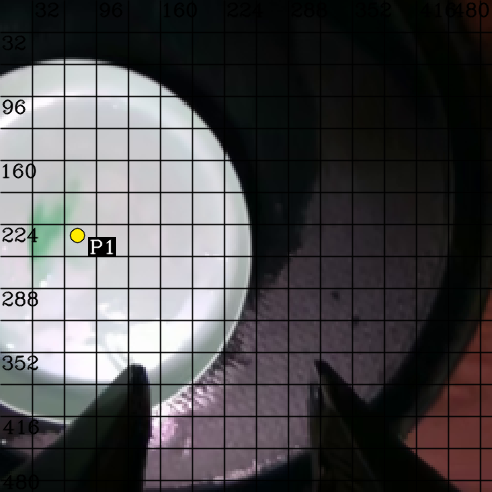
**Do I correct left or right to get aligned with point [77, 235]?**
From what I can see, left.

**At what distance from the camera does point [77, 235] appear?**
That's 0.251 meters.

